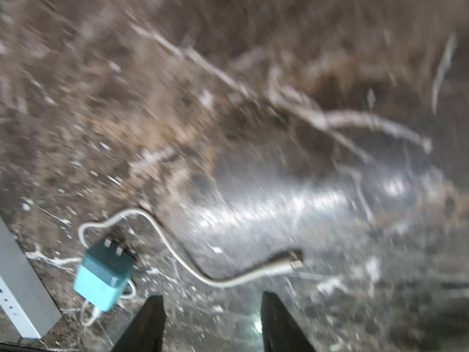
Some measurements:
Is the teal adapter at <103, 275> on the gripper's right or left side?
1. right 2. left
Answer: 2
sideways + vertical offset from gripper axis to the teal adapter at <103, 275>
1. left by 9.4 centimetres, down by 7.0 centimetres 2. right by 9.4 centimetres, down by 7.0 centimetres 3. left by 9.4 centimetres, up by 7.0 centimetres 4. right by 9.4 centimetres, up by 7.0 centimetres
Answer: 1
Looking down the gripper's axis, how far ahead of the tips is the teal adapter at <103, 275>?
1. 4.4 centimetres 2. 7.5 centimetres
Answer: 2
